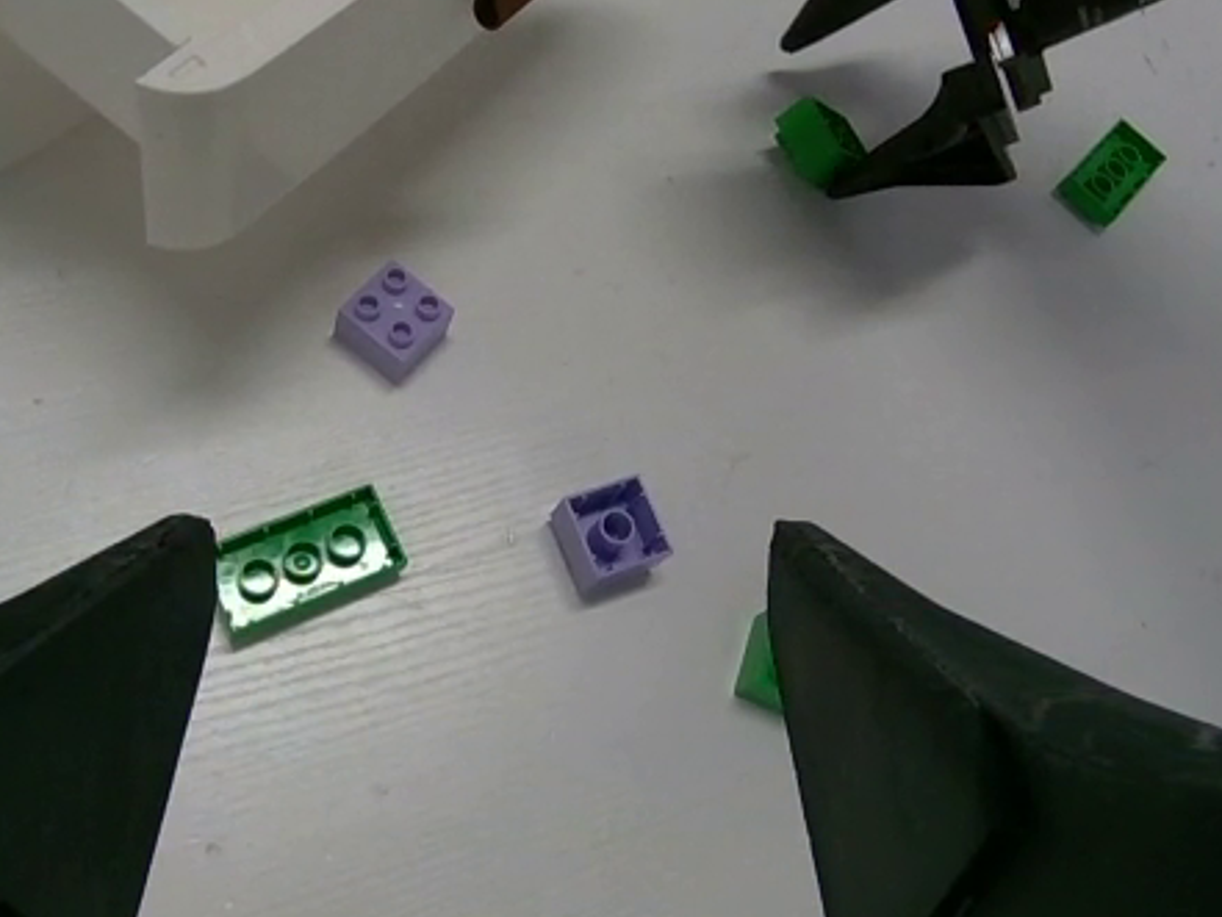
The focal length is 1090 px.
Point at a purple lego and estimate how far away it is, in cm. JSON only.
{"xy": [394, 319], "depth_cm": 39.9}
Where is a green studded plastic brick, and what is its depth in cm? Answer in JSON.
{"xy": [328, 555], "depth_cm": 37.4}
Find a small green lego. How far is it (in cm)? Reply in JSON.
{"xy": [1115, 173], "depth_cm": 55.2}
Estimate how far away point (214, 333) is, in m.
0.40
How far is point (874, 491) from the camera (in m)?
0.45
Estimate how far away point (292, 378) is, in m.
0.40
